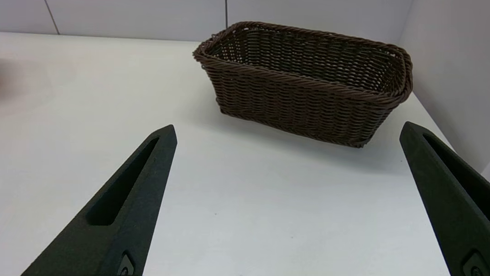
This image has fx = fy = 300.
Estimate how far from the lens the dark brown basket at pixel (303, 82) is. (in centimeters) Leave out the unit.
35.0
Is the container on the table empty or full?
It looks empty
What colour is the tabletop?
White
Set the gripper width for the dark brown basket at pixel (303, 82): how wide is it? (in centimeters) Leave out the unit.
26.2
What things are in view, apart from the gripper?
A woven basket, a table and walls
